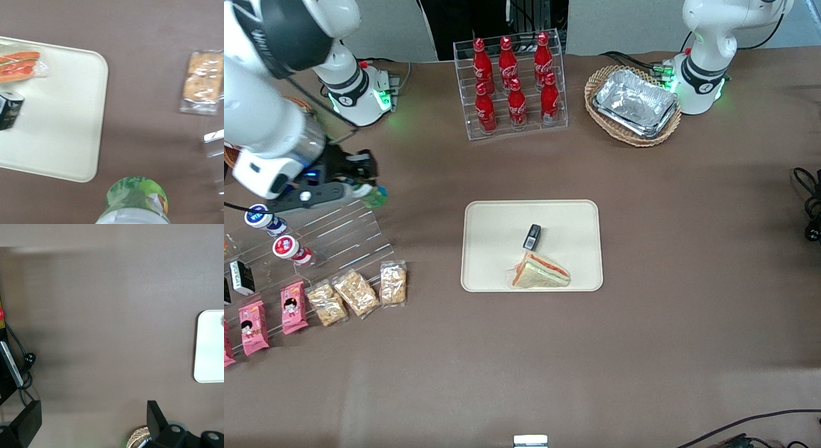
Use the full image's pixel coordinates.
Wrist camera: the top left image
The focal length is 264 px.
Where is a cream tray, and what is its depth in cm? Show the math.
Location: (59, 134)
Edges: (1, 167), (22, 40)
Size in the image = sqrt((22 - 1)^2 + (167 - 40)^2) = 129 px
Actual size ≈ 27.4 cm
Depth = focal length * actual size / size in the image = 264 * 27.4 / 129 = 56.1 cm
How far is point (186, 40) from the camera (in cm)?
48.1
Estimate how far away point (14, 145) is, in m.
0.563
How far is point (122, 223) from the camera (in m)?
0.136
